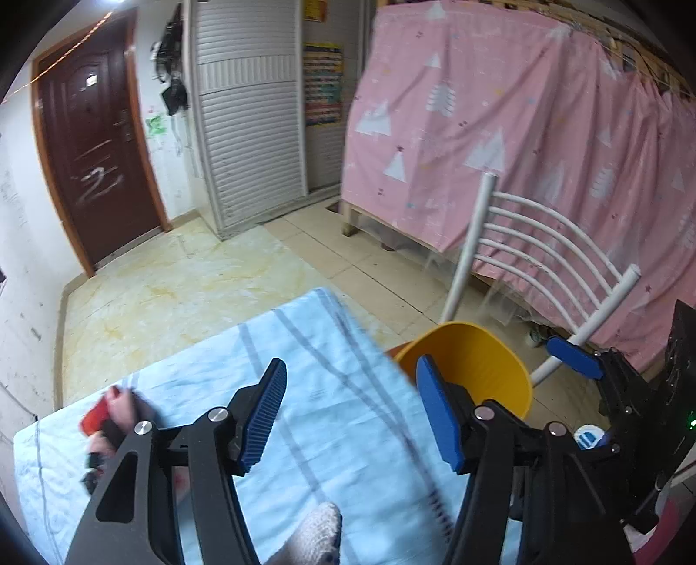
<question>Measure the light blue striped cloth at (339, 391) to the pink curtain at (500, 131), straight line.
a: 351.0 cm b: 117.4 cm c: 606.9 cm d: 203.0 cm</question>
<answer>b</answer>
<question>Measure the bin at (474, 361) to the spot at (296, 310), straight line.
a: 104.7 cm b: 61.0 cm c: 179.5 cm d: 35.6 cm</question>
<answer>d</answer>
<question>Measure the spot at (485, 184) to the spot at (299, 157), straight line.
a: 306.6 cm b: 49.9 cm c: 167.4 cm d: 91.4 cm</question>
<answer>c</answer>
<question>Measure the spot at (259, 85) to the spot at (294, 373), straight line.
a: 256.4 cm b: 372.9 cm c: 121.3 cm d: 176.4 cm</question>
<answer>d</answer>
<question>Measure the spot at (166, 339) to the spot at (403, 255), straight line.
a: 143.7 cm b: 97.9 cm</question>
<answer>a</answer>
